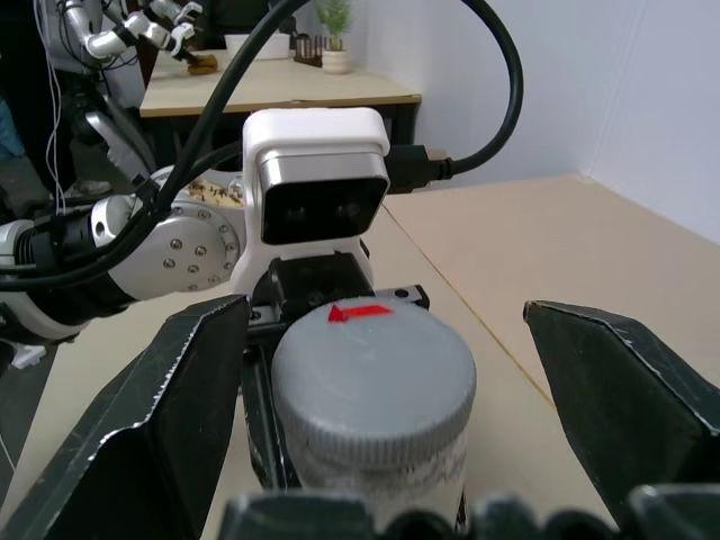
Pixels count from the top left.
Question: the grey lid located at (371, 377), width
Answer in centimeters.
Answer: ~4.3 centimeters.

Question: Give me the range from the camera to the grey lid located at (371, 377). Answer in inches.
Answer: ~3.6 inches.

